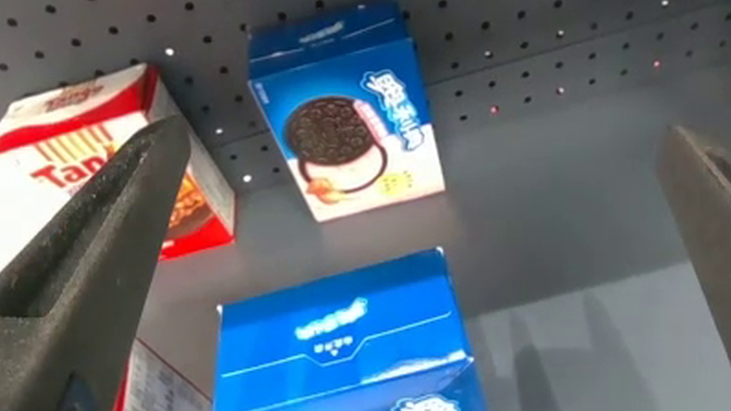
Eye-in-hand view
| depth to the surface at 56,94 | 39.2 cm |
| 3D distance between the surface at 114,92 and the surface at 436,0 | 21.3 cm |
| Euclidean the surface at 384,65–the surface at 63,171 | 21.9 cm |
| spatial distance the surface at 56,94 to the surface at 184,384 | 21.8 cm |
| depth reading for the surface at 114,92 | 37.0 cm |
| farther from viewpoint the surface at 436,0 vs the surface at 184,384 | The surface at 436,0 |
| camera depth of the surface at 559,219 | 40.3 cm |
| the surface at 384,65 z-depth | 35.3 cm |
